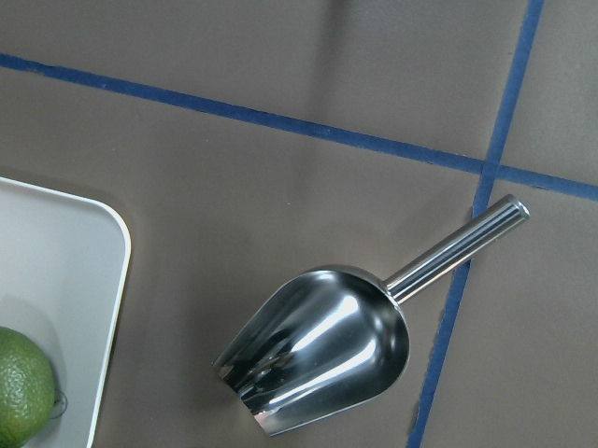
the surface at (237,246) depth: 32.5 centimetres.
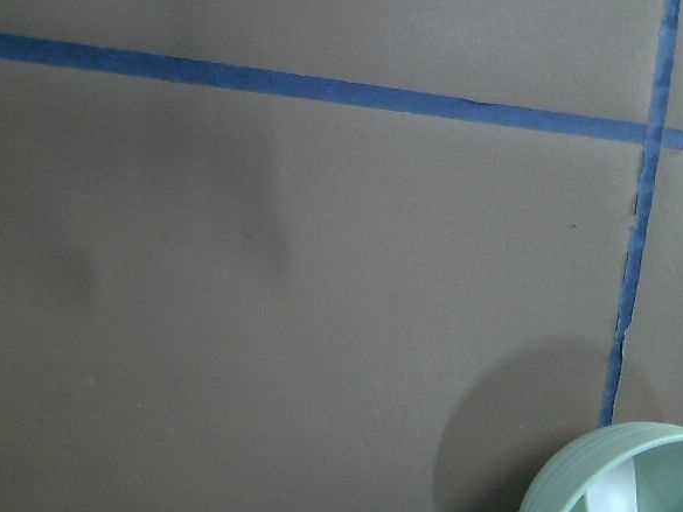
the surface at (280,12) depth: 23.2 centimetres.
